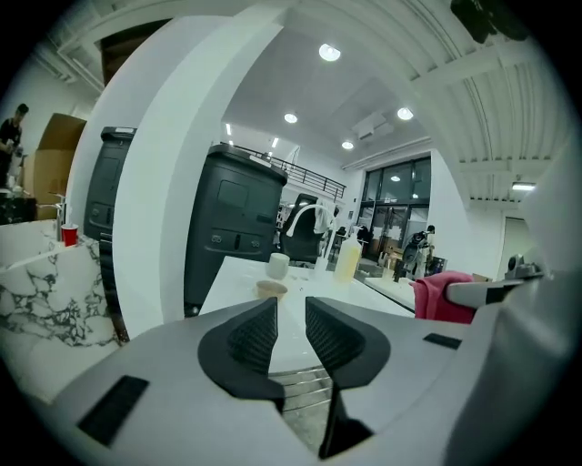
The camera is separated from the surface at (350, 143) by 557.9 centimeters.
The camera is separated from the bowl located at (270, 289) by 46.9 centimeters.
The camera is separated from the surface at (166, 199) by 34.4 centimeters.
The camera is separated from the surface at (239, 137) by 497.9 centimeters.
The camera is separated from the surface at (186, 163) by 40.6 centimeters.
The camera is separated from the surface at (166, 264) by 40.8 centimeters.
